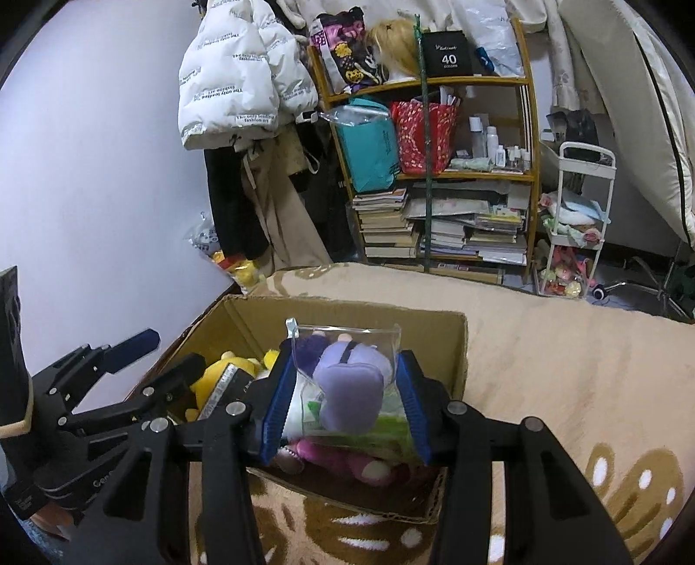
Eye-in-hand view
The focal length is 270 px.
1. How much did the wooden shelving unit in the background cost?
The photo cannot show that.
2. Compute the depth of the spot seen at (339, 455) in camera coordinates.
Around 165 millimeters.
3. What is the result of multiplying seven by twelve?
Seven multiplied by twelve equals eighty-four.
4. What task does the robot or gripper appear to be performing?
Handling a clear container over a box.
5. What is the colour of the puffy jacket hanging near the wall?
The puffy jacket is white with dark lettering.
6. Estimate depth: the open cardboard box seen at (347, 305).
Around 220 millimeters.
